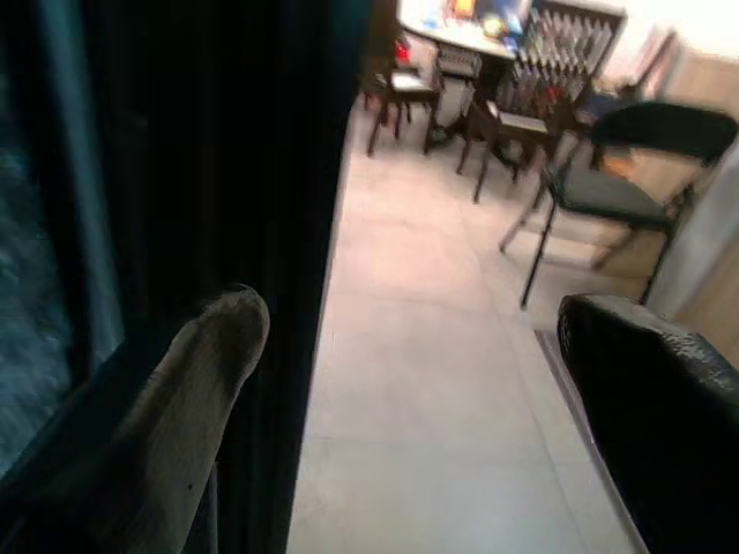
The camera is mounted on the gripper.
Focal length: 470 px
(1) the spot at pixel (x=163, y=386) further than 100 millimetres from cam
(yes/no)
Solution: no
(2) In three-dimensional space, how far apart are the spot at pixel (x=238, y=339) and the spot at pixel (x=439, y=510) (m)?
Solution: Close to 0.888 metres.
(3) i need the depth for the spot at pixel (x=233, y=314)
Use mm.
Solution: 87 millimetres.
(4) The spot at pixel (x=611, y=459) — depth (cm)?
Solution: It's 8.2 centimetres away.
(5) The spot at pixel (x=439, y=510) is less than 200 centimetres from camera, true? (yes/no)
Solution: yes
